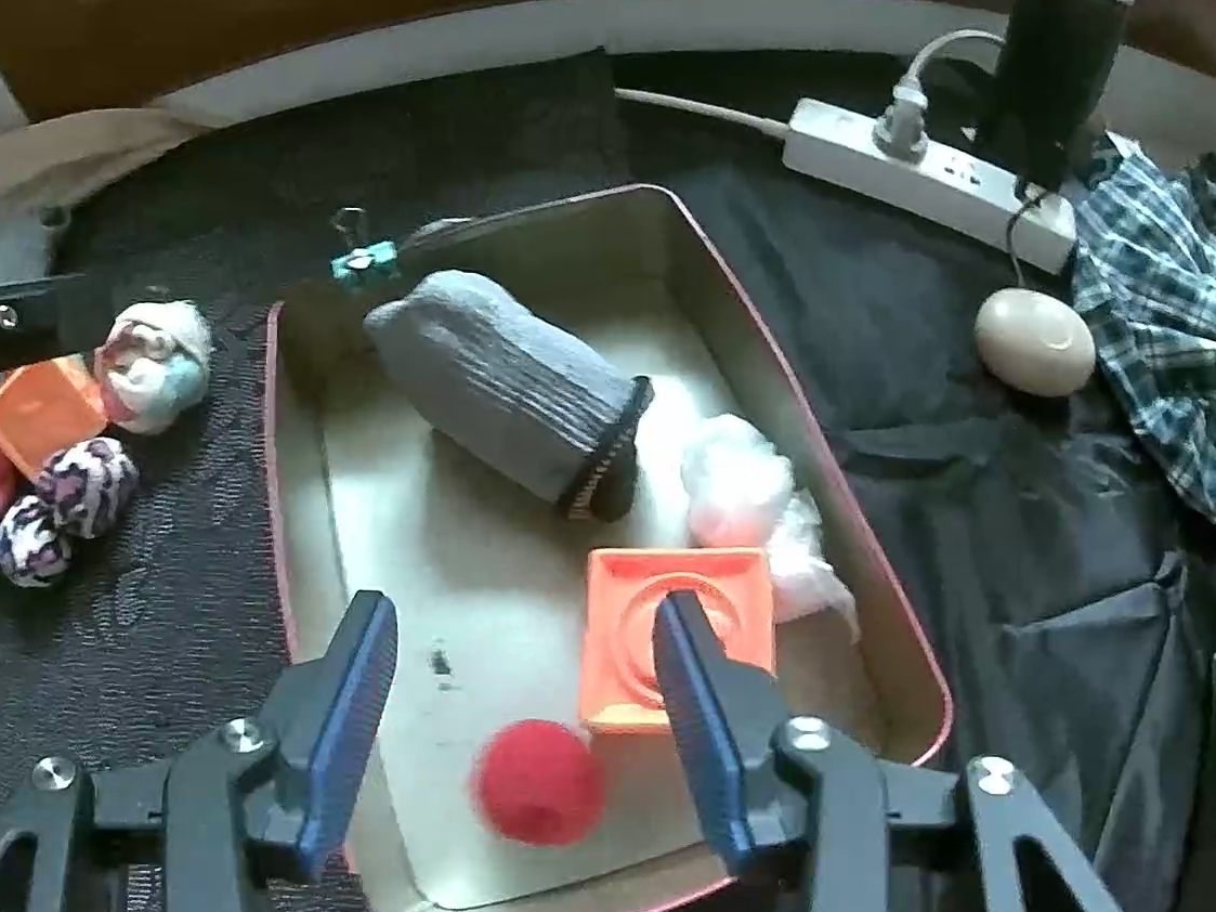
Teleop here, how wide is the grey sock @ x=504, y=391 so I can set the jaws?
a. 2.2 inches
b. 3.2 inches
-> a
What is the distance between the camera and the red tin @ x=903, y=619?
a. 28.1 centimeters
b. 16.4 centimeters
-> b
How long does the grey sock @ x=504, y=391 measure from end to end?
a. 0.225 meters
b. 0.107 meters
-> b
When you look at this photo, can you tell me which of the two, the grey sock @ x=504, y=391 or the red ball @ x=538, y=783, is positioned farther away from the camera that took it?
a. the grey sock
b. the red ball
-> a
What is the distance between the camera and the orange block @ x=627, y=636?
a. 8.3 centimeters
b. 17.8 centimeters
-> b
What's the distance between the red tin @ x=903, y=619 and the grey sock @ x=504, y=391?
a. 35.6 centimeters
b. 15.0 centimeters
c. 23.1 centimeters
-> b
